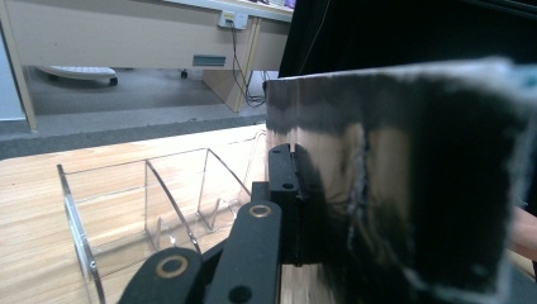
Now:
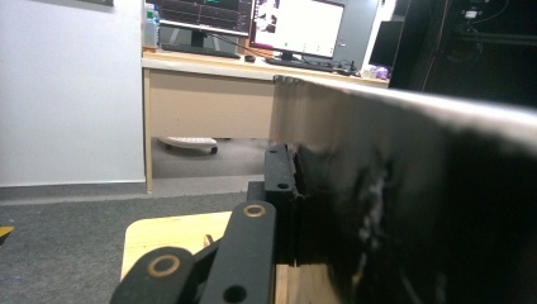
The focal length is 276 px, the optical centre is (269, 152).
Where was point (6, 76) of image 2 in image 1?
out of view
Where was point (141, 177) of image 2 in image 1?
[18, 115]
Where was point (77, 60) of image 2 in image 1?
out of view
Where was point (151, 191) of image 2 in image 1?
[36, 130]
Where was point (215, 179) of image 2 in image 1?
[118, 113]
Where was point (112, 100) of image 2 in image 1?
out of view
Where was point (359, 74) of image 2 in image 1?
[266, 0]
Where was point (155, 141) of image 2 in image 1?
[32, 70]
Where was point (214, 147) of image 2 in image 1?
[113, 78]
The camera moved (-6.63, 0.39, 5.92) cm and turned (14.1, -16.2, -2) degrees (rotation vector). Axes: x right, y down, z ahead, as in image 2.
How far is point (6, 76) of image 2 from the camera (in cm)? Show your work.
Same point in image 1: out of view, so can't triangulate
Depth ≈ 110.2 cm
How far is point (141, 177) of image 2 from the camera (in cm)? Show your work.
Same point in image 1: (18, 115)
Lens distortion: small
Corrected for the turn = (18, 115) rotated by (-14.1, 16.2, 2) degrees = (135, 178)
Disparity in x = 135 - 141 = -6 px, too small to triangulate
Depth ≈ 149.2 cm
